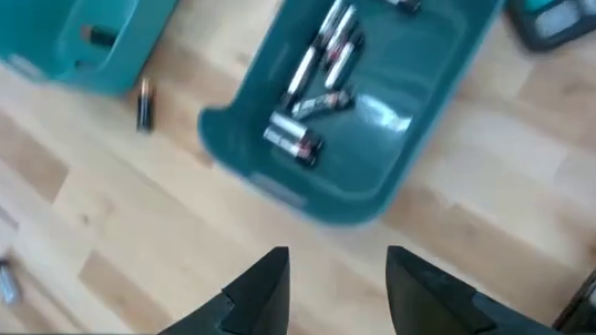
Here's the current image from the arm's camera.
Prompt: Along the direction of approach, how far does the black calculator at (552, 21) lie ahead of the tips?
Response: 0.175 metres in the pointing direction.

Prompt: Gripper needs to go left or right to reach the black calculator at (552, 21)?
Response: I'd say right.

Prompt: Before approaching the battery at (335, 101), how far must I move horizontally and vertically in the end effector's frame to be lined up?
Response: Shift 0.014 metres right and 0.032 metres up.

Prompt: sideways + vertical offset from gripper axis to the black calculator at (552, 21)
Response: Shift 0.158 metres right and 0.087 metres up.

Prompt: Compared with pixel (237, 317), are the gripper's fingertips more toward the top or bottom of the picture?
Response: The gripper's fingertips are closer to the top edge than pixel (237, 317).

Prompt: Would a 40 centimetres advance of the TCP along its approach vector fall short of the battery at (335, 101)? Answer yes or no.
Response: no

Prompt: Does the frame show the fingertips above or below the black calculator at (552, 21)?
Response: In the frame, the fingertips are below the black calculator at (552, 21).

